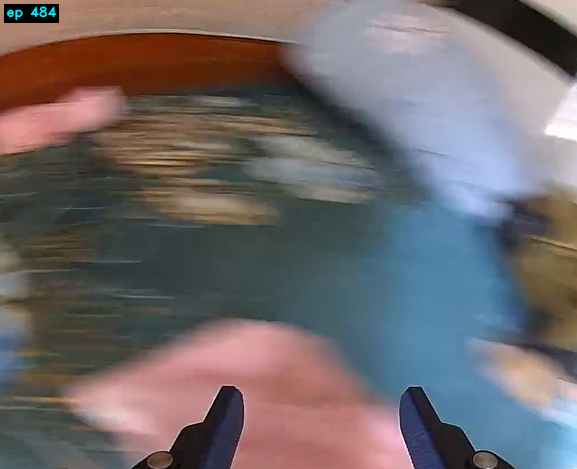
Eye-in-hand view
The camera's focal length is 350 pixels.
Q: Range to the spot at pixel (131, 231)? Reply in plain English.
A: From the lens, the spot at pixel (131, 231) is about 32.9 cm away.
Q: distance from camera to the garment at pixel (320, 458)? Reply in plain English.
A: In this image, the depth of the garment at pixel (320, 458) is roughly 19.1 cm.
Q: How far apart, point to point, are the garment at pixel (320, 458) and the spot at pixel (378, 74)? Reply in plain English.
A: The garment at pixel (320, 458) and the spot at pixel (378, 74) sit about 75.9 cm from each other.
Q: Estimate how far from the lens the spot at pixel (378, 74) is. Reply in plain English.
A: In this image, the depth of the spot at pixel (378, 74) is roughly 71.5 cm.
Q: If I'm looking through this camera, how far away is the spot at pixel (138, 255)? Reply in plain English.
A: The z-distance from the camera to the spot at pixel (138, 255) is 30.7 cm.
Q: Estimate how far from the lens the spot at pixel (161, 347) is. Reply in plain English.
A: Looking through the camera, the spot at pixel (161, 347) is about 23.8 cm away.
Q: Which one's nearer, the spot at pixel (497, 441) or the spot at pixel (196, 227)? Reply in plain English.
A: Comparing the spot at pixel (497, 441) with the spot at pixel (196, 227), the nearer to the camera is the spot at pixel (497, 441).
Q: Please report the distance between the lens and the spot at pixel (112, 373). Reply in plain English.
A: The z-distance from the camera to the spot at pixel (112, 373) is 20.7 cm.
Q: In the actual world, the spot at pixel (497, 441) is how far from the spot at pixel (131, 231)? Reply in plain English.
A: The vector from the spot at pixel (497, 441) to the spot at pixel (131, 231) has a length of 42.7 cm.
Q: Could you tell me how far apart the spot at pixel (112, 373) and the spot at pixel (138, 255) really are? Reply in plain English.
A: The segment joining the spot at pixel (112, 373) and the spot at pixel (138, 255) has a length of 12.6 cm.
